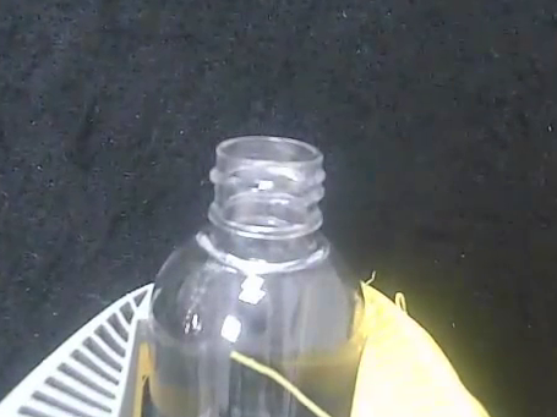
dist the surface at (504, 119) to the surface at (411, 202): 0.05 metres.
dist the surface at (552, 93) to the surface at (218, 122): 0.12 metres.
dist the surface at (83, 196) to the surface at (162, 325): 0.08 metres.
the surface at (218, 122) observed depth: 0.19 metres.
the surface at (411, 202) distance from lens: 0.19 metres.
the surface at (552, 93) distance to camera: 0.21 metres.
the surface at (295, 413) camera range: 0.10 metres.
